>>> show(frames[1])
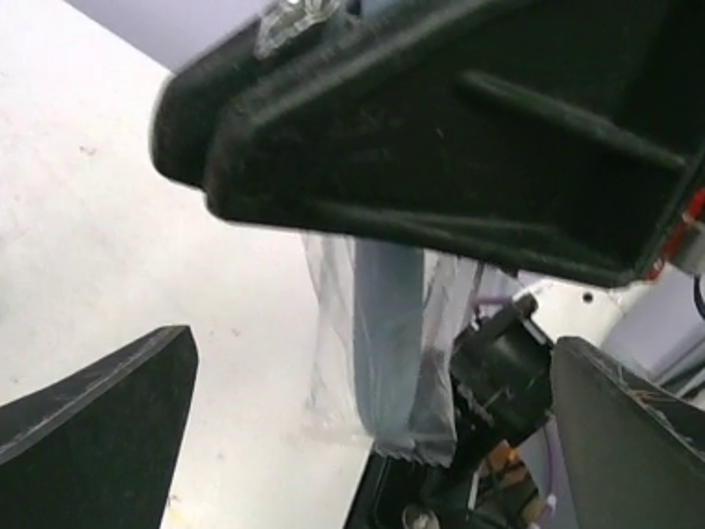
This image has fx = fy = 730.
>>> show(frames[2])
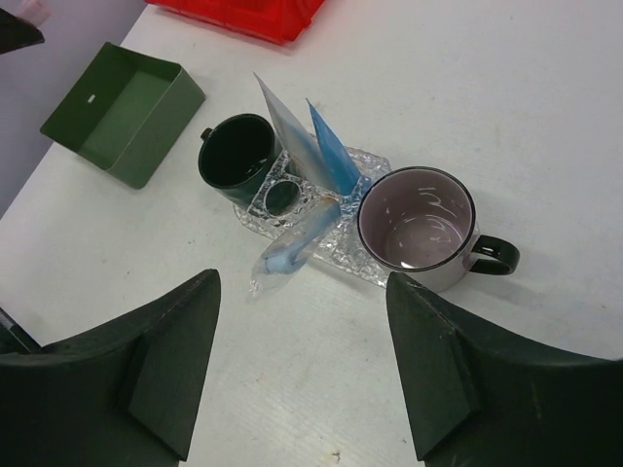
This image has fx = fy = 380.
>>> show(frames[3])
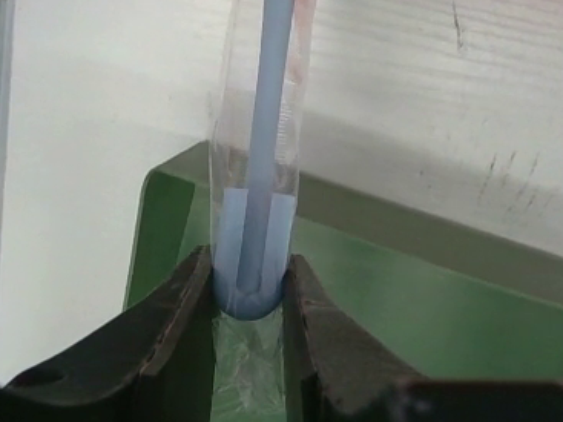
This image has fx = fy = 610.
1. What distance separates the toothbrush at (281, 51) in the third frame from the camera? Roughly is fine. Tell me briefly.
5 inches, roughly.
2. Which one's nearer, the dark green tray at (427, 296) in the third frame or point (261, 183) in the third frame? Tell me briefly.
Point (261, 183) in the third frame, it seems.
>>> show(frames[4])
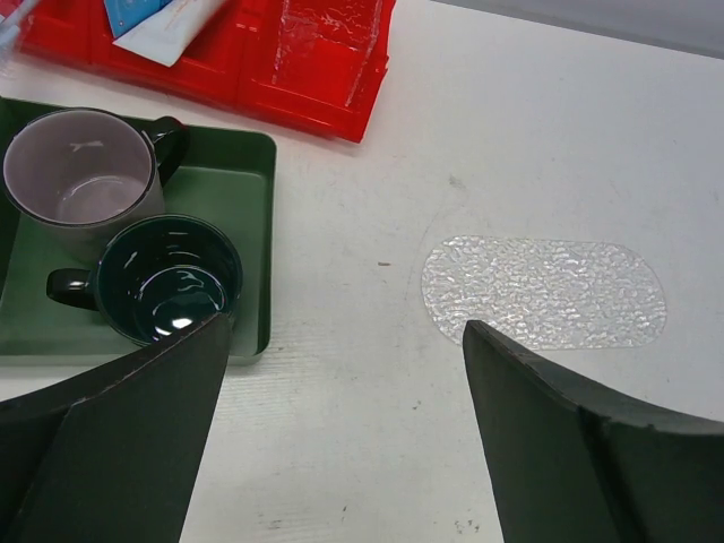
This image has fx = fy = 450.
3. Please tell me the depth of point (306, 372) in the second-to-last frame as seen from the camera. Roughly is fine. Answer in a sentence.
Point (306, 372) in the second-to-last frame sits about 3 inches away.
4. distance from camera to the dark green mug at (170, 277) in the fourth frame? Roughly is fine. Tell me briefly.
14 inches from the camera.
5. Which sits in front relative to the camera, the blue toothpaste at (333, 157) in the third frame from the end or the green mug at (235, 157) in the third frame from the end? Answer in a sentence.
The blue toothpaste is nearer the lens.
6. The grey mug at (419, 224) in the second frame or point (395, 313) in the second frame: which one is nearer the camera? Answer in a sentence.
The nearer one is point (395, 313) in the second frame.
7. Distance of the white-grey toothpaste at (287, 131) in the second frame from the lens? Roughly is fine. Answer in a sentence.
I'd say 12 inches.
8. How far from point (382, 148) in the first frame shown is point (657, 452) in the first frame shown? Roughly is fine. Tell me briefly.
Approximately 2 inches.
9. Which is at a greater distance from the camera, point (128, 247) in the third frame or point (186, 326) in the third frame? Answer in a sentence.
Point (128, 247) in the third frame is farther.
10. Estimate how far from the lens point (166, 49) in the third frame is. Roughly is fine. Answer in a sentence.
That's 10 inches.
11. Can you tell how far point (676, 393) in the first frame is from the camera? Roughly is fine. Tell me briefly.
Maybe 30 inches.
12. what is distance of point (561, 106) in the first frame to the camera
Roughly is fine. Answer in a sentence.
The depth is 4 inches.
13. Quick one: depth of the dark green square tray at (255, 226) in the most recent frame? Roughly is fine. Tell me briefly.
Approximately 15 inches.
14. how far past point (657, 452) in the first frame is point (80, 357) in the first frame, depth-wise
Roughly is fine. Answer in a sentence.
That's about 15 inches.
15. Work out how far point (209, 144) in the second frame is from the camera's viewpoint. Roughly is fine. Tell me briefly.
Roughly 16 inches.
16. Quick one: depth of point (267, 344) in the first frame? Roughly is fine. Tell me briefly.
Roughly 22 inches.
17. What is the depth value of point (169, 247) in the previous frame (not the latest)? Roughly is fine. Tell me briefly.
About 11 inches from the camera.
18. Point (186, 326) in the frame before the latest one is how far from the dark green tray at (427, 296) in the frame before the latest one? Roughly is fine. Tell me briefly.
Close to 8 inches.
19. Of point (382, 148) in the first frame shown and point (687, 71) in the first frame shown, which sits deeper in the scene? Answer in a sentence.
Point (687, 71) in the first frame shown is farther.
